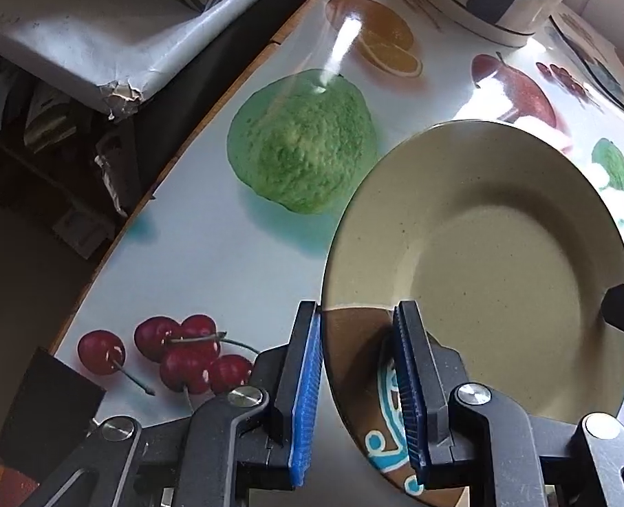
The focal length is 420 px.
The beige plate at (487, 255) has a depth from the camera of 5.8 inches.
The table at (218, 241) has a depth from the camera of 6.8 inches.
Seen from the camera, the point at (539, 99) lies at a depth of 11.2 inches.
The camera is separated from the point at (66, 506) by 2.2 inches.
